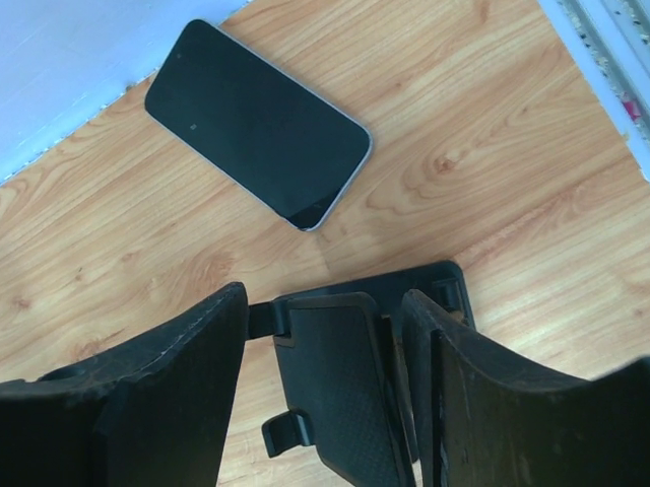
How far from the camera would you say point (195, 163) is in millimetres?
287

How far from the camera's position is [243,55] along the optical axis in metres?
0.271

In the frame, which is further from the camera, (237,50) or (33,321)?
(33,321)

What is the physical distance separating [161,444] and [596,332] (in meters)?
0.218

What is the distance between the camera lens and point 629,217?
214mm

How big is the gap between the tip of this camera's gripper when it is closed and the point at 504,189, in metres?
0.136

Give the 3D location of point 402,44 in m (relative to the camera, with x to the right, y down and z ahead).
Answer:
(0.045, -0.115, 0.247)

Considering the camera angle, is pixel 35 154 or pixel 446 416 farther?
pixel 35 154

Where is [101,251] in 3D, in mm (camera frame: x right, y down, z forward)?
(-156, 5, 309)

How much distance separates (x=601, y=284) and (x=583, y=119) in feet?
0.283

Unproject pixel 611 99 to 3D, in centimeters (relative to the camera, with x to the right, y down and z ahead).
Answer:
(15.5, -7.8, 22.8)

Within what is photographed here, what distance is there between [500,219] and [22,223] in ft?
1.098

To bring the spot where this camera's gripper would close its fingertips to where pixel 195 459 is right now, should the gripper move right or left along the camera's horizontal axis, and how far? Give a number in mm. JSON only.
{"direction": "left", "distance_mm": 29}

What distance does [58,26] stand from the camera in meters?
0.250

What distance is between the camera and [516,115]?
0.230 meters

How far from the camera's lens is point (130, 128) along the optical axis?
30.2 centimetres

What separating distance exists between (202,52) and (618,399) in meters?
0.297

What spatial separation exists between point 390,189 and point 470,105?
0.064 m

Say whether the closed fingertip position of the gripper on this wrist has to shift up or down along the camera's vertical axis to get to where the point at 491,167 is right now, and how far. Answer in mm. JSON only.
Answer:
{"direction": "up", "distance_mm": 58}

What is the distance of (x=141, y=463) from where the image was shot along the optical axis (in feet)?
0.249

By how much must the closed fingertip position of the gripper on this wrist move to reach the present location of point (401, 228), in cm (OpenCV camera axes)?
(4.5, -2.6, 9.8)

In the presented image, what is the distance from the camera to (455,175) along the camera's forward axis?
0.239m

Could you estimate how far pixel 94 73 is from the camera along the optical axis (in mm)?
295

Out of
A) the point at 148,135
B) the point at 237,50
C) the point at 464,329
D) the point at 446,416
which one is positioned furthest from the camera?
the point at 148,135

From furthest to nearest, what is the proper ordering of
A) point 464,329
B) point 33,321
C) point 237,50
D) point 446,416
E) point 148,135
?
point 33,321, point 148,135, point 237,50, point 464,329, point 446,416

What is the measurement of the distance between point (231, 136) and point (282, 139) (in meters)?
0.035

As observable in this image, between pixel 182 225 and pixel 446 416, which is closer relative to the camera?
pixel 446 416
